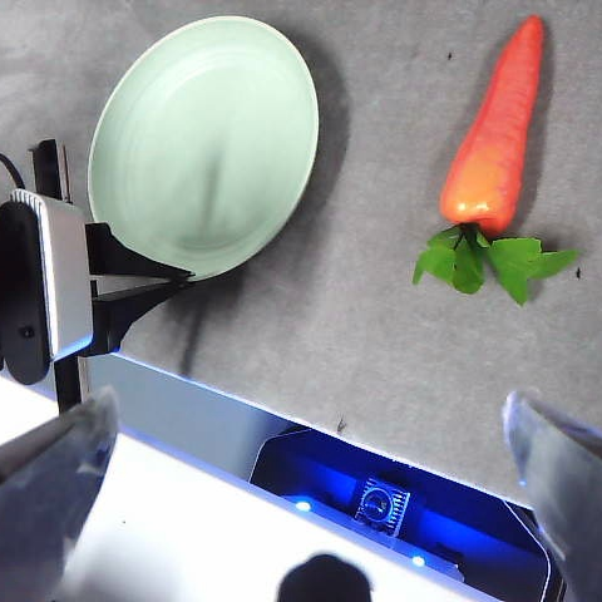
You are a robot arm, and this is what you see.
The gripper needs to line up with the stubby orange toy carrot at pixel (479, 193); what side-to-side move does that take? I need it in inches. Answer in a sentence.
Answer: The left/right displacement of the stubby orange toy carrot at pixel (479, 193) relative to the tool tip is 3.5 inches to the right.
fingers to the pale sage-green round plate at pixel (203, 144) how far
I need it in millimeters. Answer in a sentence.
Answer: Measured at the fingertips, my distance to the pale sage-green round plate at pixel (203, 144) is 351 millimeters.
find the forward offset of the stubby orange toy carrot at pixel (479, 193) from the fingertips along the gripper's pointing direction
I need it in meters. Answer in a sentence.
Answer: In the pointing direction, the distance still to close between the jaws and the stubby orange toy carrot at pixel (479, 193) is 0.190 meters.
